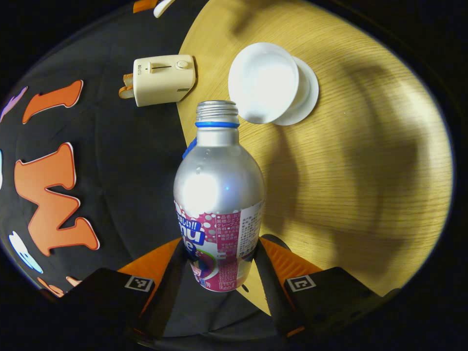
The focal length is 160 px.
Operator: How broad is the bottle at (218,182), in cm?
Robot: 5.6
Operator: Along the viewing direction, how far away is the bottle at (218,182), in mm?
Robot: 82
